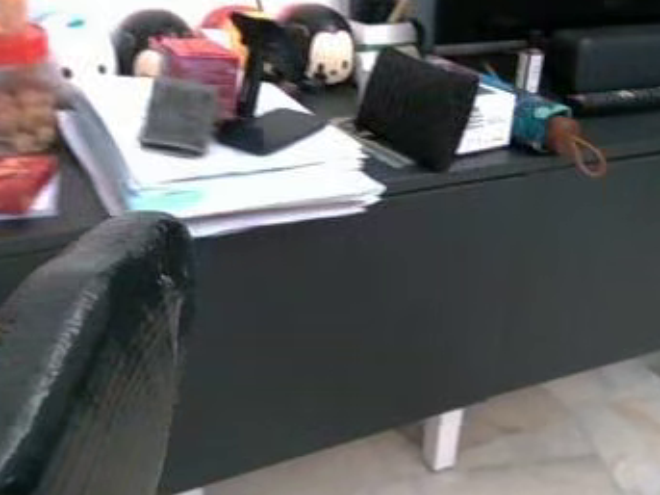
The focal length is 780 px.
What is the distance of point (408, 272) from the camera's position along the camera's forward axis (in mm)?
839

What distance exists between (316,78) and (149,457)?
3.180 ft

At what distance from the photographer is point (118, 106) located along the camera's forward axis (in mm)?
775

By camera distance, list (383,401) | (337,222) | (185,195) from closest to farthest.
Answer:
1. (185,195)
2. (337,222)
3. (383,401)

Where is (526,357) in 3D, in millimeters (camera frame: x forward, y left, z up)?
(968, -247, -138)

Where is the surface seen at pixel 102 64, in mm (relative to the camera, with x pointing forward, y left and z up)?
(916, 263, 212)

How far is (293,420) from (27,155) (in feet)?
1.304

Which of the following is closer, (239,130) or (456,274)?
(239,130)

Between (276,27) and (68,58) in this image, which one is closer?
(276,27)

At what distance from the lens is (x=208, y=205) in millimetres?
660

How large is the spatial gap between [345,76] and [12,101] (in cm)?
42.2

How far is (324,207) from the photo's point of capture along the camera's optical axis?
711 mm

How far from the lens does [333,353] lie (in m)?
0.840

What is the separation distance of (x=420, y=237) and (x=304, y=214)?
171 millimetres

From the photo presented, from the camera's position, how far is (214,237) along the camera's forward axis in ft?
2.369

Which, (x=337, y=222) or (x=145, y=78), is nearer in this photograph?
(x=337, y=222)

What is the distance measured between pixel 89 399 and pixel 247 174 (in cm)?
63.0

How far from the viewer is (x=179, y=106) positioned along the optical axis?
2.303 ft

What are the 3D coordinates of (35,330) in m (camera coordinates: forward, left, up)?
(0.066, 0.025, -0.007)

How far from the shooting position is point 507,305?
0.916 metres

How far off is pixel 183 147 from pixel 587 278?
1.748 feet

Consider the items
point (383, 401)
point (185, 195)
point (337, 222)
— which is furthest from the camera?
point (383, 401)

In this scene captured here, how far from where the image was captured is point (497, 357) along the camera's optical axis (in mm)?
946
